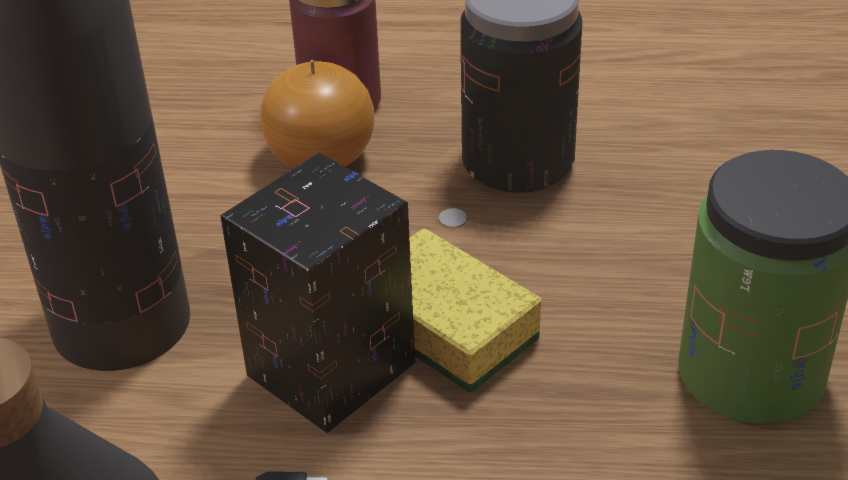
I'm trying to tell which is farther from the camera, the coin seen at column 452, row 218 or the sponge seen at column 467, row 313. coin
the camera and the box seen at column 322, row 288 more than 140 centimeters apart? no
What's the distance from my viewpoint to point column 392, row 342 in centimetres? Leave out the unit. 77.9
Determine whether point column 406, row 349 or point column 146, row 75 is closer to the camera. point column 406, row 349
